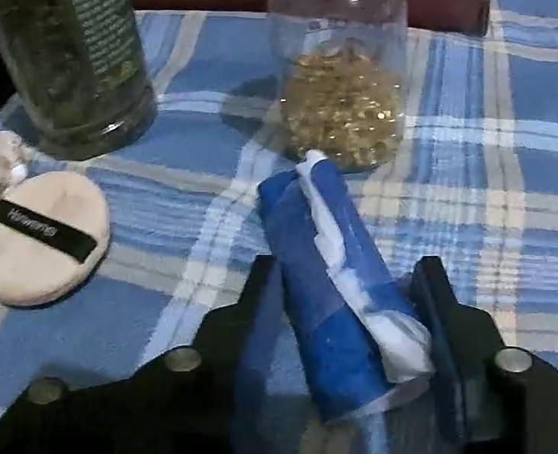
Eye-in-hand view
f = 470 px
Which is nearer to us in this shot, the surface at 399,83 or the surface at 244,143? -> The nearer one is the surface at 399,83.
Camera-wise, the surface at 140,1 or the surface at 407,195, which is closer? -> The surface at 407,195 is in front.
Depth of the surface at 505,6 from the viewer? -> Estimated at 8.8 inches.
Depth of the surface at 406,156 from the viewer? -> Roughly 6.2 inches.
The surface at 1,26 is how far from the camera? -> 5.3 inches or so.
